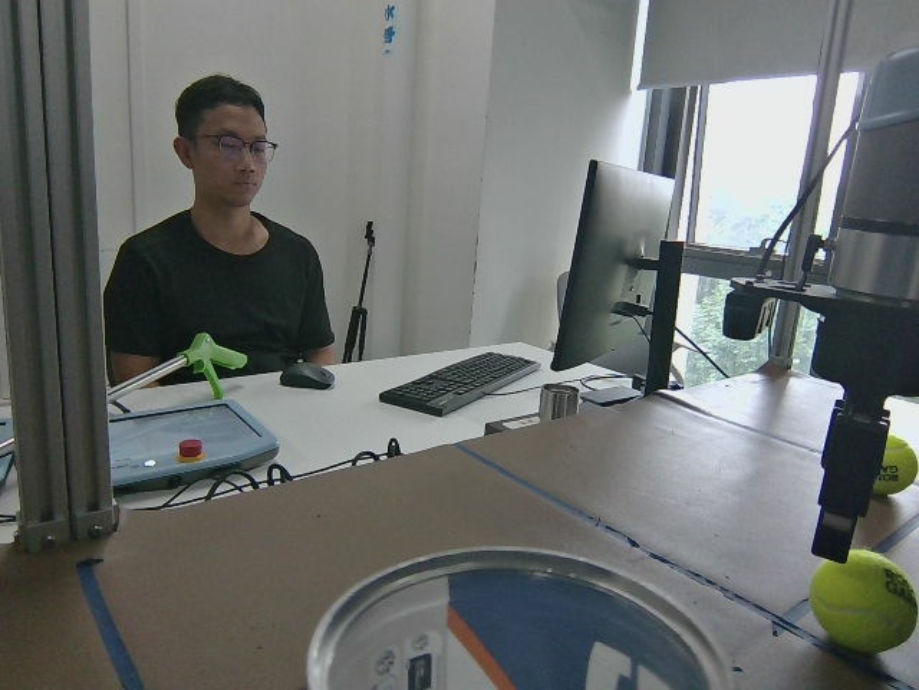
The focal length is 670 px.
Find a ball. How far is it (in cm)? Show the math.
Position in the image: (863, 597)
Edges: (821, 623), (908, 579)
Size in pixels = √((908 - 821)² + (623 - 579)²) = 97 px
True size ≈ 6.4 cm
Depth = focal length · true size / size in pixels = 670 · 6.4 / 97 = 44.2 cm
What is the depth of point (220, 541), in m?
0.551
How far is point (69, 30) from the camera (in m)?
0.444
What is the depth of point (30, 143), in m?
0.438
